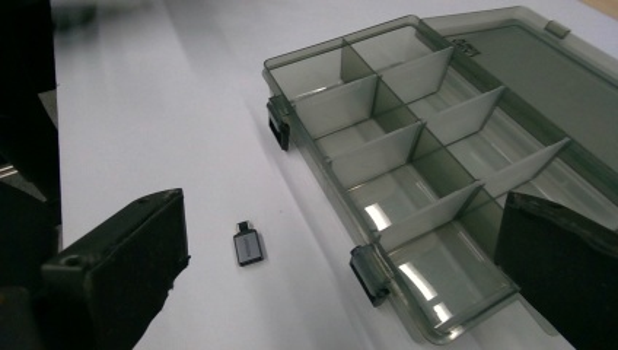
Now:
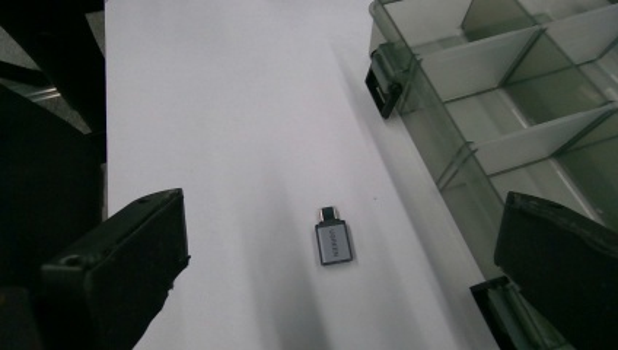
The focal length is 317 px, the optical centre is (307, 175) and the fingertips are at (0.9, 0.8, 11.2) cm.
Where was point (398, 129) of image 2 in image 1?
[297, 157]
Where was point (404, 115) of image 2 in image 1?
[299, 147]
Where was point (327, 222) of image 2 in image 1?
[243, 232]
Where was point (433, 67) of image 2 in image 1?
[305, 110]
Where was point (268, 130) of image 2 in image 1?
[196, 170]
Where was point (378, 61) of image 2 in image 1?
[270, 110]
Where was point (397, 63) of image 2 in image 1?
[281, 110]
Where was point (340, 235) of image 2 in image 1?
[252, 240]
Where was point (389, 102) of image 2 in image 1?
[283, 138]
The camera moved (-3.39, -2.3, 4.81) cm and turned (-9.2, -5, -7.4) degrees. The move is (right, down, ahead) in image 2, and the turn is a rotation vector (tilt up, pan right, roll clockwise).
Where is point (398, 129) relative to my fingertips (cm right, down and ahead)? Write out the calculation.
In image 1: (297, 157)
Lens distortion: small
Without the rotation = (297, 157) rotated by (9.2, 5, 7.4) degrees = (331, 106)
Disparity in x = 331 - 398 = -67 px
Pixels from centre = 331 - 307 = 24 px
Depth = (focal length * move right - pixels from centre * move ahead) / disparity = (317 * (-3.39) - 24 * 4.81) / (-67) = (-1074.63 - 115.44) / (-67) = -1190.07 / (-67) = 17.8 cm
Right of the camera = (x - centre x) * depth / focal length = (398 - 307) * 17.8 / 317 = 5.1 cm
Down from the camera = (y - centre y) * depth / focal length = (129 - 175) * 17.8 / 317 = -2.6 cm
Offset = (right, down, depth) - fingertips = (5.1, -2.6, 17.8) - (0.9, 0.8, 11.2) = (4.2, -3.4, 6.6) cm
If I closed now, would that point be between the fingertips? no
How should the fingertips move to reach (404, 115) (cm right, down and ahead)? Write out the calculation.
In image 1: (299, 147)
Lens distortion: small
Without the rotation = (299, 147) rotated by (9.2, 5, 7.4) degrees = (334, 95)
Disparity in x = 334 - 404 = -70 px
Pixels from centre = 334 - 307 = 27 px
Depth = (focal length * move right - pixels from centre * move ahead) / disparity = (317 * (-3.39) - 27 * 4.81) / (-70) = (-1074.63 - 129.87) / (-70) = -1204.5 / (-70) = 17.2 cm
Right of the camera = (x - centre x) * depth / focal length = (404 - 307) * 17.2 / 317 = 5.3 cm
Down from the camera = (y - centre y) * depth / focal length = (115 - 175) * 17.2 / 317 = -3.3 cm
Offset = (right, down, depth) - fingertips = (5.3, -3.3, 17.2) - (0.9, 0.8, 11.2) = (4.4, -4.1, 6.0) cm
If I closed now, would that point be between the fingertips? no
